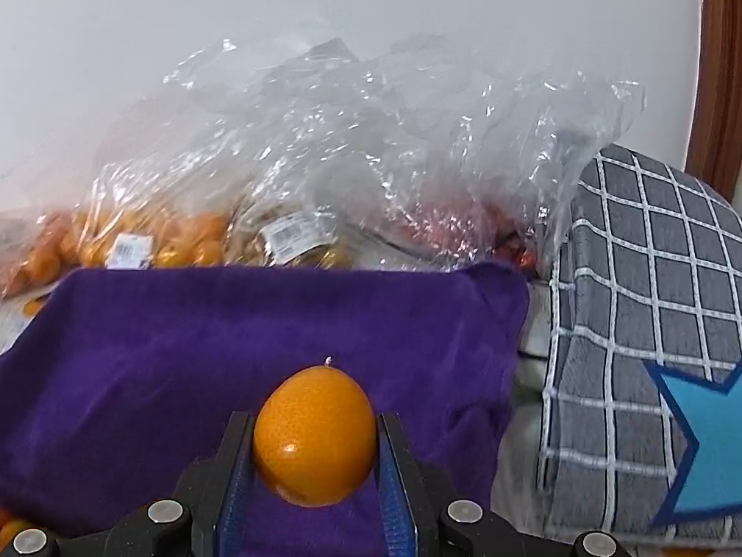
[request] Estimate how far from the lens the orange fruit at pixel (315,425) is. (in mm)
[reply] 104 millimetres
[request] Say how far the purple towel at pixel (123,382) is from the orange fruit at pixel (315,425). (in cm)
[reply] 23.7 centimetres
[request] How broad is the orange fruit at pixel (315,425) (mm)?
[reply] 33 millimetres
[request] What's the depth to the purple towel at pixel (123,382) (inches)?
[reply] 11.7 inches
